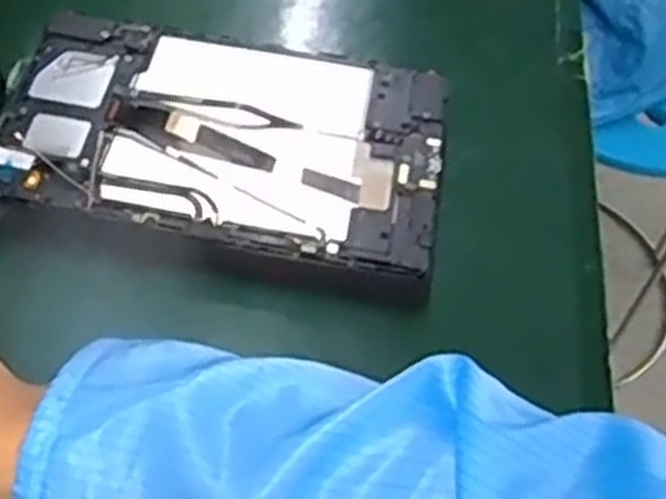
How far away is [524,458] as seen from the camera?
365 millimetres

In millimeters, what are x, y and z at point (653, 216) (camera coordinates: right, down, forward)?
(451, -47, 1354)

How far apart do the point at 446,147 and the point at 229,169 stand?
0.122 m

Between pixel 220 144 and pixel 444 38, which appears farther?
pixel 444 38

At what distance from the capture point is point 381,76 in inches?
21.89

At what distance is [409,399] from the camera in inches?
15.52

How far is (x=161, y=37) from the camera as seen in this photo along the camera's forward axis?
0.559 metres

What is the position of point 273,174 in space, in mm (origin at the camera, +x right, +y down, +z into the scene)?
(-32, -40, 508)

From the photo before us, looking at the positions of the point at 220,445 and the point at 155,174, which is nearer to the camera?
the point at 220,445

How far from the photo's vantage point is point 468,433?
0.375 metres

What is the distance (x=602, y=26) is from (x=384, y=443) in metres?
0.613

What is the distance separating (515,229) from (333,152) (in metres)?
0.107

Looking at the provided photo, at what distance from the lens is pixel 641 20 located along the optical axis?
86.9 cm

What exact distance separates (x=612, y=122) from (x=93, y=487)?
0.682 metres

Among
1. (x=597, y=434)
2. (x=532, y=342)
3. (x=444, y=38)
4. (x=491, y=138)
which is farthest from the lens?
(x=444, y=38)

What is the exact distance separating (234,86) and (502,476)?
11.33 inches

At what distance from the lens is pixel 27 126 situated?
0.505 metres

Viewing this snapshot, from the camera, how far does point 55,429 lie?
376mm

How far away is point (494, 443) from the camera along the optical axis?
1.216 ft

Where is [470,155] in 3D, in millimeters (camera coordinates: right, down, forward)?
(76, -52, 528)

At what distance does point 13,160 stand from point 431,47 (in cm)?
26.8

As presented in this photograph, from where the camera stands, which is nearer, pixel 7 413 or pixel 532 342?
pixel 7 413

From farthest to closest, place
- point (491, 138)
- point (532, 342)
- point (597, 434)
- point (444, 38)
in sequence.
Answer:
point (444, 38), point (491, 138), point (532, 342), point (597, 434)
